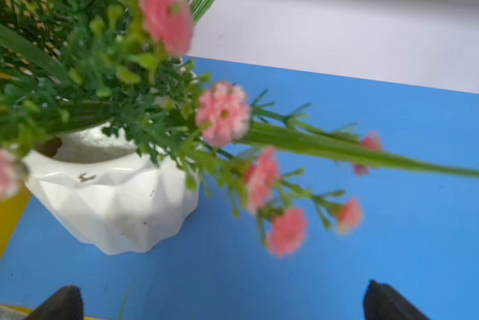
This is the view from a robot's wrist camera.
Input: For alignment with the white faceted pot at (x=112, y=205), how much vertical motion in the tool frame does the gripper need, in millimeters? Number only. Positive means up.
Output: +5
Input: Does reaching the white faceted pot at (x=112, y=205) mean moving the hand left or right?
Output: left
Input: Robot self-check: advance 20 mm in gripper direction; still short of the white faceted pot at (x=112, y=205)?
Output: yes
